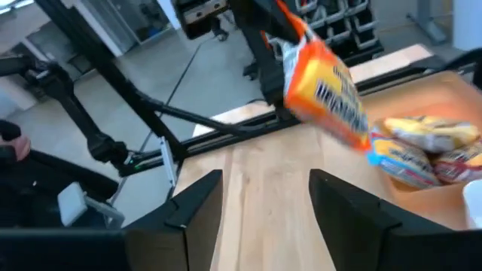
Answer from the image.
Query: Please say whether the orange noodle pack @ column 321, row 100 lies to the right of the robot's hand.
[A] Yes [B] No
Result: A
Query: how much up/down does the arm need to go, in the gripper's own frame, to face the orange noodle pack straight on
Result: up by 0.015 meters
